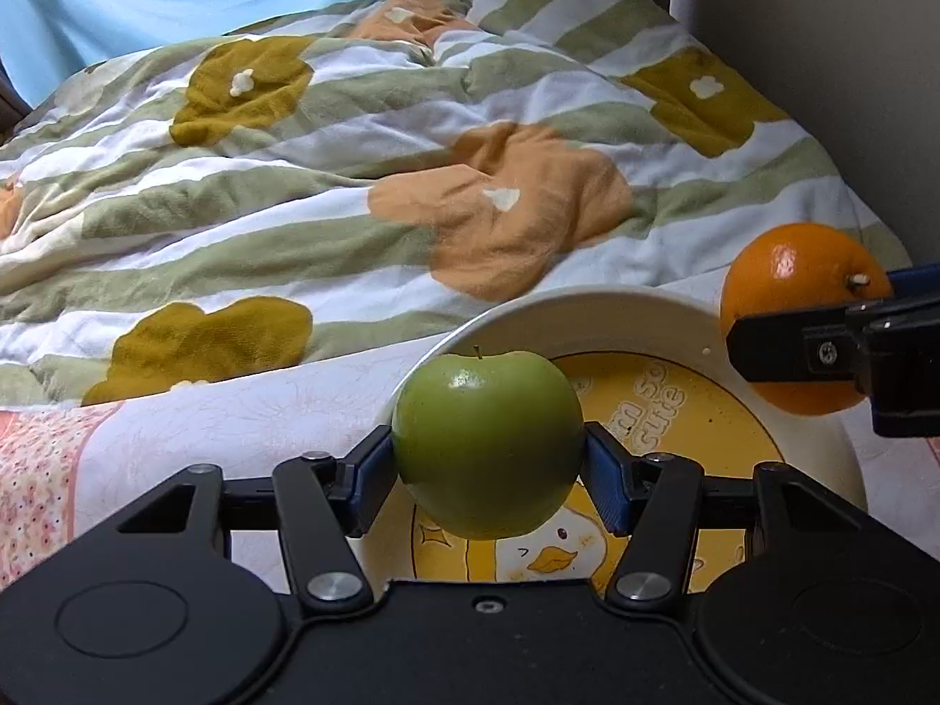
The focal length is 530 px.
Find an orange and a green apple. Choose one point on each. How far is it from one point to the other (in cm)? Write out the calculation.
Orange: pixel (799, 265), depth: about 12.6 cm
Green apple: pixel (487, 433), depth: about 12.1 cm
Gap across the image: about 9.6 cm
Depth gap = 12.6 - 12.1 = 0.5 cm
Total distance = sqrt(gap across the image^2 + depth gap^2) = sqrt(9.6^2 + 0.5^2) = 9.6 cm
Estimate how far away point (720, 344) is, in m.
0.213
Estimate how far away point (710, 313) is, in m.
0.213
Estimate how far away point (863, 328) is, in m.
0.081
